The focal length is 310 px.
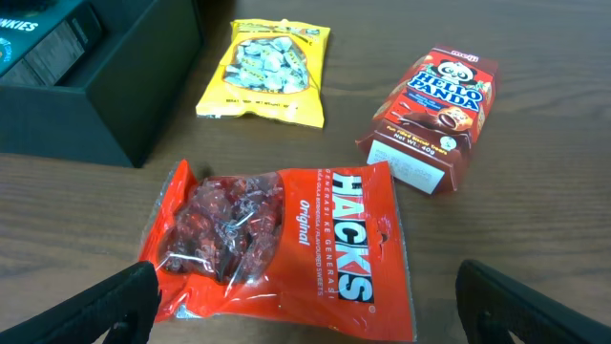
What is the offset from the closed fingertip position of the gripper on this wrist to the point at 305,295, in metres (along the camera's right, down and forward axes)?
(0.002, 0.031, 0.069)

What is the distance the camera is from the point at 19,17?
28.2 centimetres

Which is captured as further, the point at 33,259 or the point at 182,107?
the point at 182,107

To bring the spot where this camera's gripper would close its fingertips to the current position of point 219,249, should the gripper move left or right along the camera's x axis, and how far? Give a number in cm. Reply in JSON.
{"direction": "left", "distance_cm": 4.8}

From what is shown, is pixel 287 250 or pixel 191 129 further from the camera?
pixel 191 129

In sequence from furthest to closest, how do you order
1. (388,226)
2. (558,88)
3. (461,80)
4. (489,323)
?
(558,88), (461,80), (388,226), (489,323)

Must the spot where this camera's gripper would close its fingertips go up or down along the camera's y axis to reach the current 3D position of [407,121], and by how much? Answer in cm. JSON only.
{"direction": "up", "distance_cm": 7.1}

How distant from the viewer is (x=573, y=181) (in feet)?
0.826

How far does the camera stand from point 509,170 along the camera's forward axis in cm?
25.6

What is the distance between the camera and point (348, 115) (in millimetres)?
288

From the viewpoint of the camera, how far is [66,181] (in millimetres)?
237

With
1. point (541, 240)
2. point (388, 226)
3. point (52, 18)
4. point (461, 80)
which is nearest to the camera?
point (388, 226)

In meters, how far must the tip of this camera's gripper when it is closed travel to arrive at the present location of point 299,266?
0.079

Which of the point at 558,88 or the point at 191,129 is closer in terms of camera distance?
the point at 191,129

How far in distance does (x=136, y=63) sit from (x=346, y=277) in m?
0.210

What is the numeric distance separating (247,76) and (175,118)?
7.5 centimetres

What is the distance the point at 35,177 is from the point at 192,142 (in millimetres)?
120

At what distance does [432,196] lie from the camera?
239 mm

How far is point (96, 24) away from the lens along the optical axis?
33.1cm

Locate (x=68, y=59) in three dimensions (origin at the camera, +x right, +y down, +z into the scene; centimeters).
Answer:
(-22.9, -10.8, 29.9)

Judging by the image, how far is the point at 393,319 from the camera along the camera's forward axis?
0.168m

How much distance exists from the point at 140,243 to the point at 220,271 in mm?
76

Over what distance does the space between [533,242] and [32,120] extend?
35.9 cm

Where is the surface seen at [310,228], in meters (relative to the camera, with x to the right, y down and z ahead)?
(0.005, 0.035, 0.188)

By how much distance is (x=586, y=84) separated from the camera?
324 millimetres

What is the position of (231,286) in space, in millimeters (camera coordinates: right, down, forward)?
(-39, 63, 169)

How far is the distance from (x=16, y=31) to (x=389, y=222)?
1.152 ft
